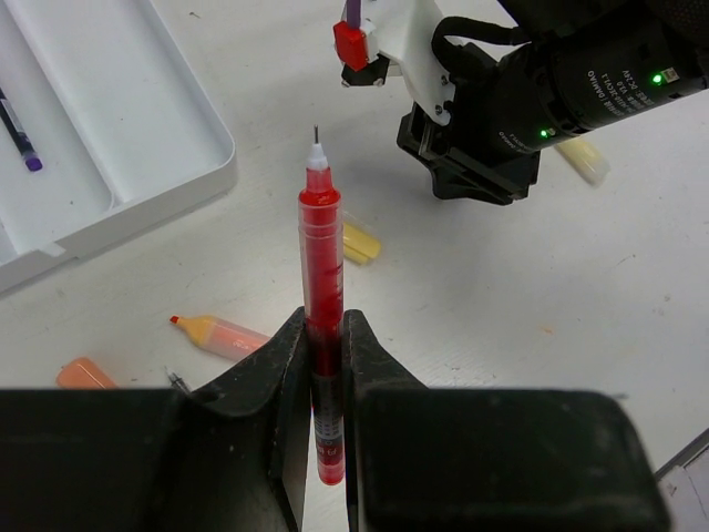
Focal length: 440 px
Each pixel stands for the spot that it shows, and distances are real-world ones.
**Distance of the point at (182, 155) relative to the point at (668, 440)? Tell me briefly.**
Approximately 46.2 cm.

**Answer this for the image: the point at (453, 329) closer to the camera than the point at (334, 304)? Return a boolean.**
False

**Given 68 cm, is the point at (668, 440) nearer the camera than that? Return a boolean.**
True

